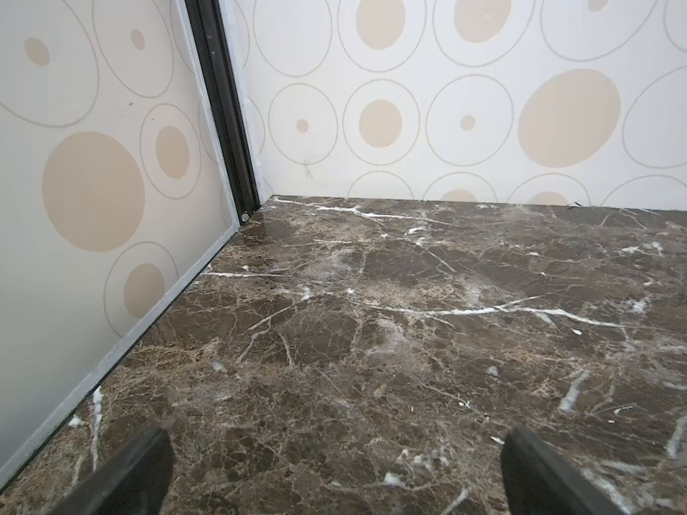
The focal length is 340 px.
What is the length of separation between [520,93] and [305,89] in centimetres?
26.9

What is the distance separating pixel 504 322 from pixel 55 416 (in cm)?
38.9

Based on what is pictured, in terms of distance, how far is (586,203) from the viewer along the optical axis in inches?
17.76

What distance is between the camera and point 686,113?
38.4cm

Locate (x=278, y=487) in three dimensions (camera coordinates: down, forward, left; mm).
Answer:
(125, 199, 38)

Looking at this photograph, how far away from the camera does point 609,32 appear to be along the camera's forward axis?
36.4cm

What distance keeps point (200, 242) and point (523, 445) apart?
0.445 m

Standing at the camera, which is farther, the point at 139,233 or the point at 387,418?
the point at 139,233

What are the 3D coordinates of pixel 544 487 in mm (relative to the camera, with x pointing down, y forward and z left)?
(48, 78, -45)

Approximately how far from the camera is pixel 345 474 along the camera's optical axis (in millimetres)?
203

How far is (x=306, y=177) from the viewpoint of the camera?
519mm

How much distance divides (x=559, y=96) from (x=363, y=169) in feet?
0.817

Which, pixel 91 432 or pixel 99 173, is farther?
pixel 99 173

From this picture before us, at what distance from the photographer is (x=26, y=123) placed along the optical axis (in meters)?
0.254

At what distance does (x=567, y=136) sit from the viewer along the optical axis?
1.376ft

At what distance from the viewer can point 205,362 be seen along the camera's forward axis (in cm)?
27.5

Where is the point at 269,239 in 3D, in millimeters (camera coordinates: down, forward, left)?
(-21, 423, 93)

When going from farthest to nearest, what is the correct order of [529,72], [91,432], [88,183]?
[529,72] > [88,183] > [91,432]

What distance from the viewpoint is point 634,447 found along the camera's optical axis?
0.206 meters

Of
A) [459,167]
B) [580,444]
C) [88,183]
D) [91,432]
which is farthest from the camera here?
[459,167]

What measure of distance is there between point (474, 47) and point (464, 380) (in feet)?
1.155

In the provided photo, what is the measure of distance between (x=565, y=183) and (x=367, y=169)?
258 mm

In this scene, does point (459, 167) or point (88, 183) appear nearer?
point (88, 183)
